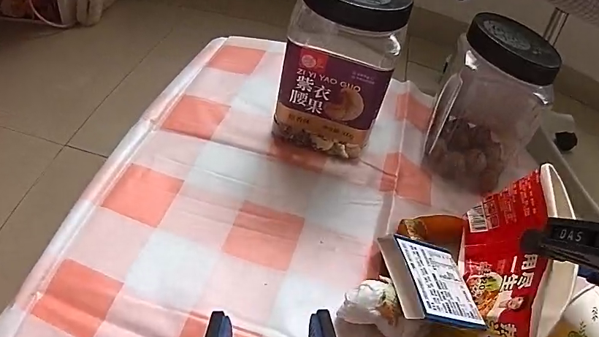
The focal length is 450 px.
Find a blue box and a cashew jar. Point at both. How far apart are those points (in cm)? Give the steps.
Blue box: pixel (434, 278), depth ≈ 31.4 cm
Cashew jar: pixel (339, 69), depth ≈ 35.6 cm
Offset in the image plane ≈ 17.8 cm
Depth offset = 35.6 − 31.4 = 4.2 cm
Total distance = √(offset in the image plane² + depth offset²) = √(17.8² + 4.2²) = 18.3 cm
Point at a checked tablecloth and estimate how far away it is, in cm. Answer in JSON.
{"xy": [163, 245], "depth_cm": 35.4}
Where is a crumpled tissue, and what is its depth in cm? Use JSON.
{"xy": [375, 307], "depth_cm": 30.4}
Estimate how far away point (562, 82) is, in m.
1.115
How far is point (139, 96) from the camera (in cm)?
89.2
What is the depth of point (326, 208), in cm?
39.5
